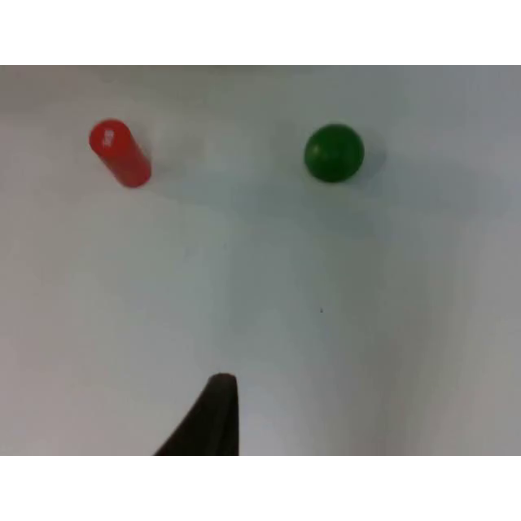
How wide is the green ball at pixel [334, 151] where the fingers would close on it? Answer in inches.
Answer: 1.7 inches.
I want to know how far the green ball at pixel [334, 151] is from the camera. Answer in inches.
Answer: 14.2 inches.
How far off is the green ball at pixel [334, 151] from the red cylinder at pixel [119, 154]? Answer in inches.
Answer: 6.0 inches.
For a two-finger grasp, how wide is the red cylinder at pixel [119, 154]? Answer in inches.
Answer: 1.1 inches.
